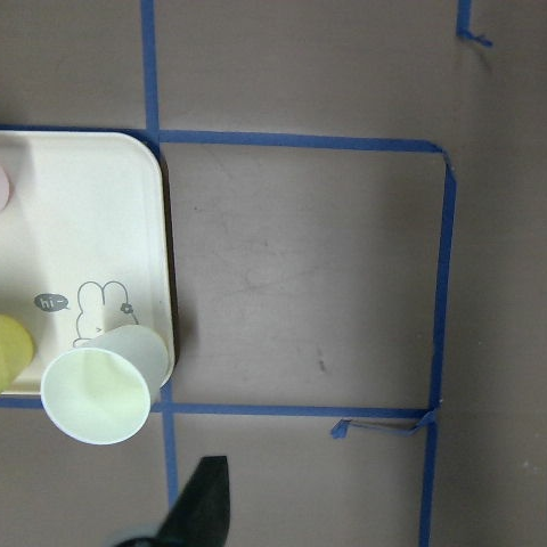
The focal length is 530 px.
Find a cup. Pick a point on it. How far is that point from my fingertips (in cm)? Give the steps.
Where the fingertips would meet: pixel (394, 465), depth ≈ 16.0 cm
Cup: pixel (101, 386), depth ≈ 44.1 cm
Ahead = object depth - fingertip depth = 44.1 - 16.0 = 28.1 cm
Right of the fingertips ≈ -22.3 cm
Down from the fingertips ≈ 3.5 cm
Straight-line distance = √(ahead² + right² + down²) = √(28.1² + (-22.3)² + 3.5²) = 36.0 cm
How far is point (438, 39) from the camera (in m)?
0.406
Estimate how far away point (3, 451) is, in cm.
48.2
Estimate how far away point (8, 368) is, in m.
0.409
